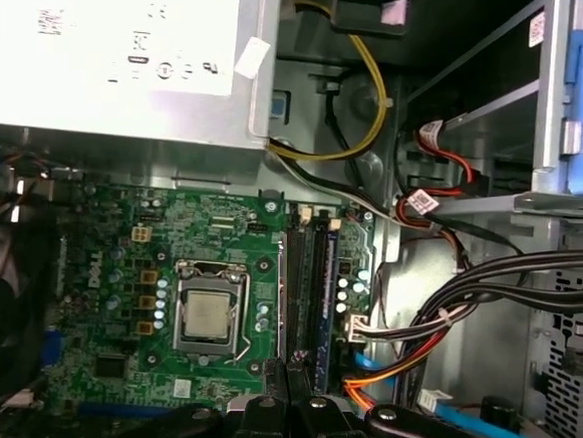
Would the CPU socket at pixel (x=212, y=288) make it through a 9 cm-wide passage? yes
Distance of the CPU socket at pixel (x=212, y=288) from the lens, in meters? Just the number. 0.287
